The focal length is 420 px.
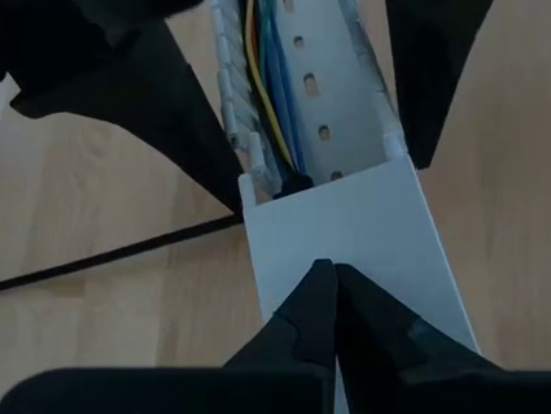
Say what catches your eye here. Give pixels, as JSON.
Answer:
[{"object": "cables", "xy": [266, 66]}]

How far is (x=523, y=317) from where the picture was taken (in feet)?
0.432

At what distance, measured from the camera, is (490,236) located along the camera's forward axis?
0.141 meters

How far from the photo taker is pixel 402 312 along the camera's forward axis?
76mm

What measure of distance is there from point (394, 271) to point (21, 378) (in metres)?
0.186

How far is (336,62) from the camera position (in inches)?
4.87

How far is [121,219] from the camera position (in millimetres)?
198

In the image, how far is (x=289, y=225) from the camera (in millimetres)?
110

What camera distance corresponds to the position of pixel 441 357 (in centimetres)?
6.0

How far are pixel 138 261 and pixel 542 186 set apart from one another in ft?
0.535

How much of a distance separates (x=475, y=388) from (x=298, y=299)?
4.9cm

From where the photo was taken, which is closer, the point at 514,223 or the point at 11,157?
the point at 514,223

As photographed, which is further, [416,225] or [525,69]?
[525,69]

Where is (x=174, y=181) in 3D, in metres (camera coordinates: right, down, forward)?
(-0.045, -0.012, 0.193)

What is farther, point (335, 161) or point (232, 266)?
point (232, 266)

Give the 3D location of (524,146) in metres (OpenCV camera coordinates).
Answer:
(0.088, -0.022, 0.143)

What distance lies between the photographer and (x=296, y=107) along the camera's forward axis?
0.409 feet

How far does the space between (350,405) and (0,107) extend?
10.18 inches
